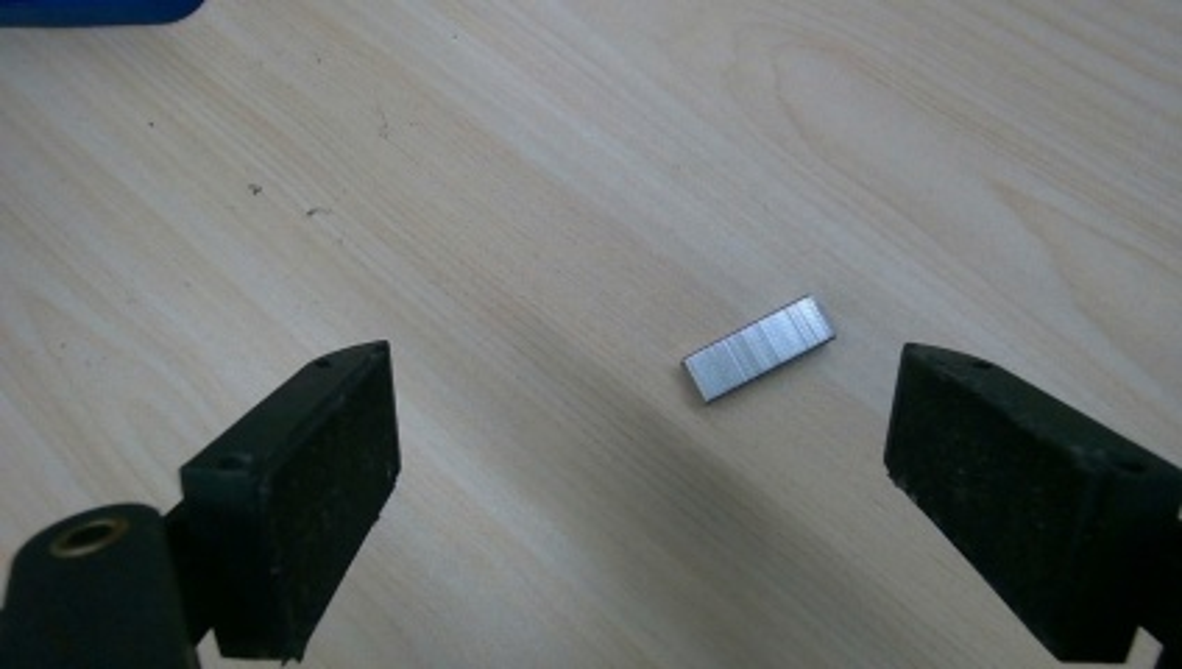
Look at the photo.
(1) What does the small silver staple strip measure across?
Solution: Approximately 1.2 cm.
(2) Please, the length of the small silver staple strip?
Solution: Around 3.5 cm, longest side.
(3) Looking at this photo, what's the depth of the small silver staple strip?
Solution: It's 14.9 cm away.
